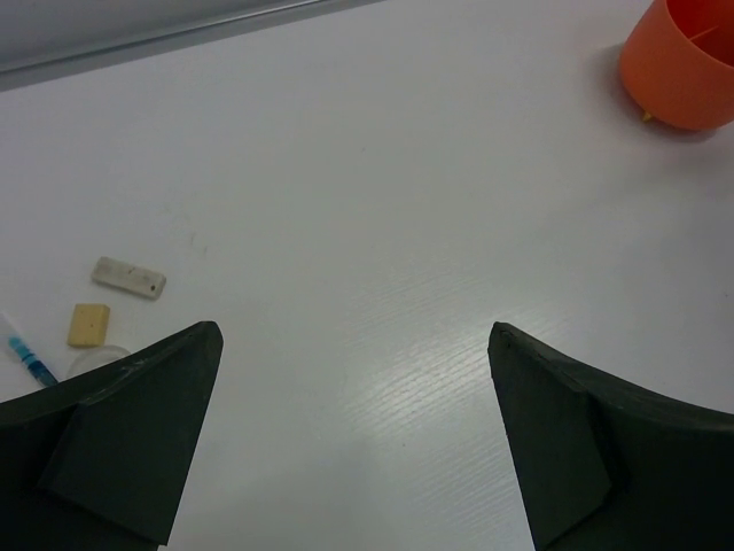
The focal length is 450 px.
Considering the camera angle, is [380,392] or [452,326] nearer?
[380,392]

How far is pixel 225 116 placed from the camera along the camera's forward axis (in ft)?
1.420

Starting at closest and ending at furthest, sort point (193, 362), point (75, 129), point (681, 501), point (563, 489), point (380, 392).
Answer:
point (681, 501), point (563, 489), point (193, 362), point (380, 392), point (75, 129)

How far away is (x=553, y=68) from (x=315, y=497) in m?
0.501

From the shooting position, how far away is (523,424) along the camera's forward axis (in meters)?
0.117

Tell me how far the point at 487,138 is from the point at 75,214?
0.390 m

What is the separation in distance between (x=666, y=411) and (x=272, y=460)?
298mm

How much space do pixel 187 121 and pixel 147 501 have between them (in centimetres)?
40.2

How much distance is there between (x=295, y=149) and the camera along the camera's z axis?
1.398 ft

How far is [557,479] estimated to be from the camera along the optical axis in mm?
97

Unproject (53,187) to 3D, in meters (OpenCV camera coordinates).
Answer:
(-0.276, -0.082, 0.386)

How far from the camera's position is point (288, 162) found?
0.420 metres

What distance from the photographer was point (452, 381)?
359 mm

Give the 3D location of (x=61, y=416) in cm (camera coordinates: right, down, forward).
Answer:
(-5.2, 2.3, 7.5)

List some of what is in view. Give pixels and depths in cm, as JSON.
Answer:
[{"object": "beige block", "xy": [87, 324], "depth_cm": 33.6}, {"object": "blue-and-white pen", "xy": [26, 355], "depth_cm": 32.9}, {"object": "smooth white table", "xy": [379, 172], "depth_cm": 42.6}]

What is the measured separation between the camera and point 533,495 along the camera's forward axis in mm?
111

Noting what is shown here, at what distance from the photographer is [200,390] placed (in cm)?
13.5

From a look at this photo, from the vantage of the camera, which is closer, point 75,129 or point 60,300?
point 60,300
